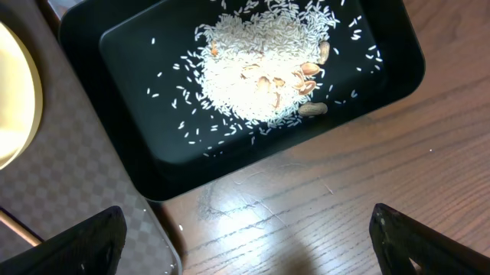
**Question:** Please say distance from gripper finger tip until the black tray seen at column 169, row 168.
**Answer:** Estimated at 18.8 cm.

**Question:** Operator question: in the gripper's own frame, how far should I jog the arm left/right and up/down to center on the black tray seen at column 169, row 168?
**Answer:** Move the gripper 7.9 cm to the left and 7.0 cm down.

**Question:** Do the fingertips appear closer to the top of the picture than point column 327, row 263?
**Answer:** Yes.

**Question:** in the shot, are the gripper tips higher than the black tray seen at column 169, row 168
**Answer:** No.

